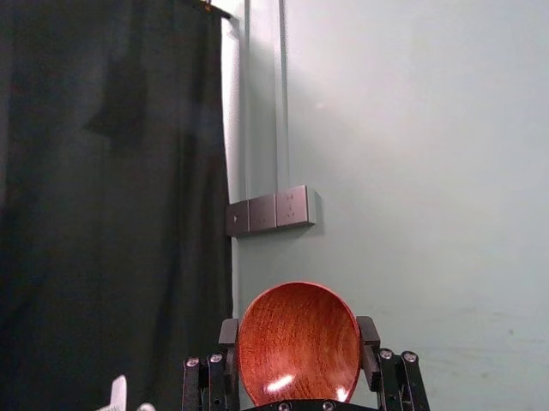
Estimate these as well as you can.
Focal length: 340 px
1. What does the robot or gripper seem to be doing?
It seems to be holding a round, reddish-brown wooden object between its jaws.
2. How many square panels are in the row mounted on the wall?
Three panels.
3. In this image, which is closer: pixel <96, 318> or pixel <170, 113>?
Pixel <96, 318>
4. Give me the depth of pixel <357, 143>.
About 74 cm
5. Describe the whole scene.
A black gripper at the bottom of the view has a glossy, reddish-brown wooden bowl-like object between its jaws. Behind it is a pale blue-grey wall with a row of outlet-like panels and a vertical strip running up from them. A dark curtain hangs on the left, and a small part of something white shows at the bottom left.
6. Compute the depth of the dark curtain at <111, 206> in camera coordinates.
About 77 cm
